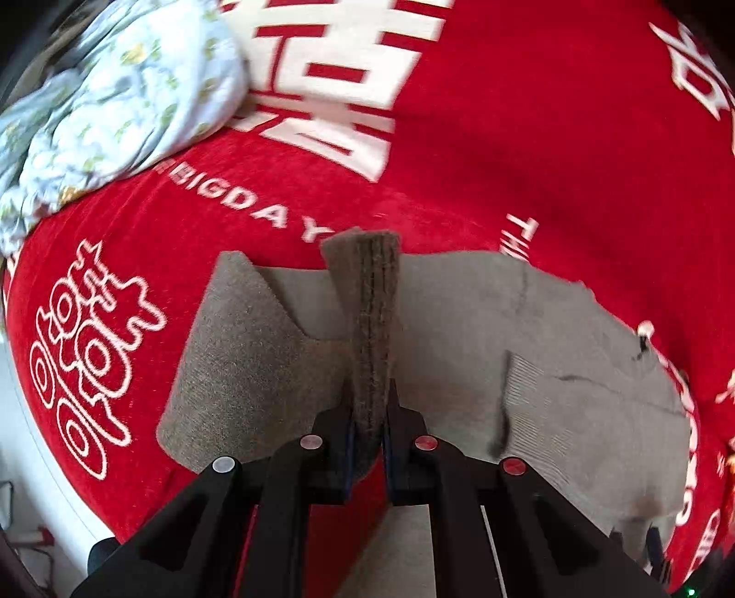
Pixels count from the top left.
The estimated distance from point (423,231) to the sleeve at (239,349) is 19.3 cm.
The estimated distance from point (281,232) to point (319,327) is 9.2 cm.
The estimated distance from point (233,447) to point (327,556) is 8.2 cm.
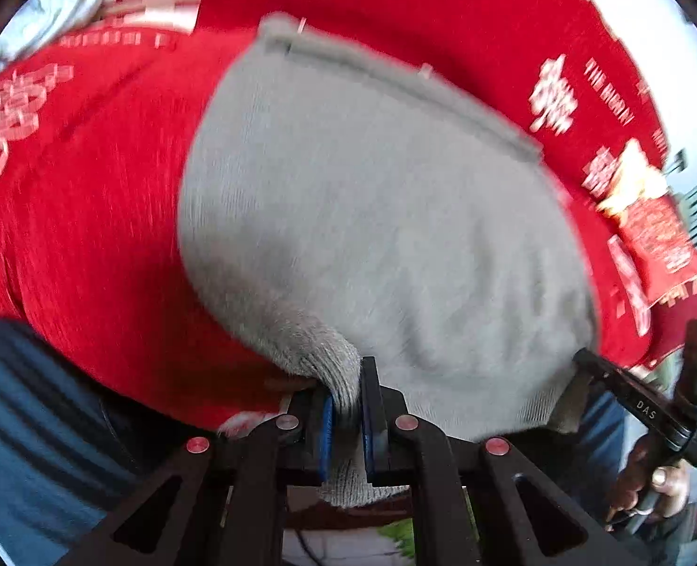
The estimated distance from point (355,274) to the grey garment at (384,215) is 4.0 cm.
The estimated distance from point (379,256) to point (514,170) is 23.1 cm.
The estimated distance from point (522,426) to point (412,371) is 11.8 cm.
